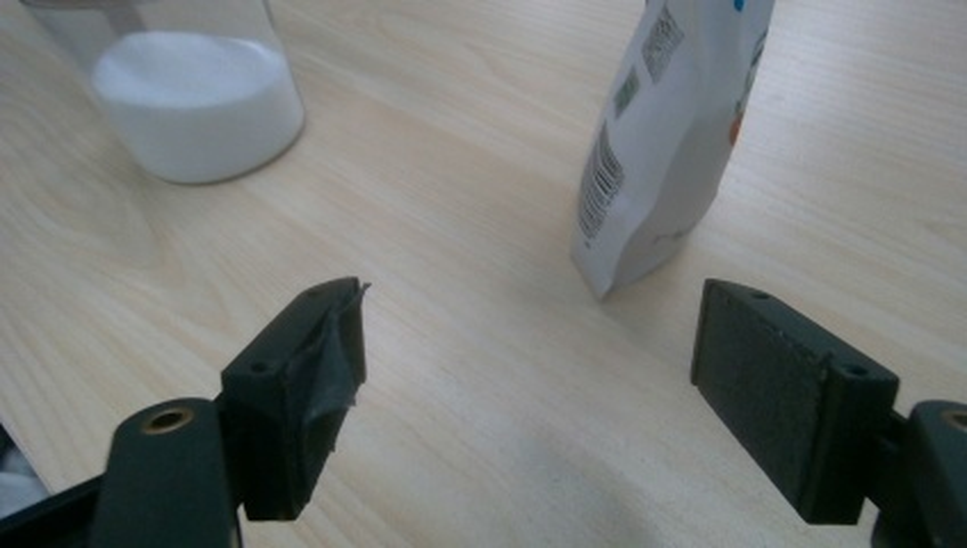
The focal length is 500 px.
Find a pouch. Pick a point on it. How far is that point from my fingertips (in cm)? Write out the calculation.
Where the fingertips would meet: at (521, 302), depth: about 11.2 cm
Pouch: at (667, 138), depth: about 11.9 cm
Ahead = object depth - fingertip depth = 11.9 - 11.2 = 0.7 cm
Right of the fingertips: about 3.6 cm
Down from the fingertips: about -3.9 cm
Total distance = sqrt(ahead^2 + right^2 + down^2) = sqrt(0.7^2 + 3.6^2 + (-3.9)^2) = 5.4 cm
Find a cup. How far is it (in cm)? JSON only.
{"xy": [194, 97], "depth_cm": 19.0}
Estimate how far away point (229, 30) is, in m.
0.183
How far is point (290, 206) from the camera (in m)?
0.210
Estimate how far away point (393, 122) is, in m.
0.243
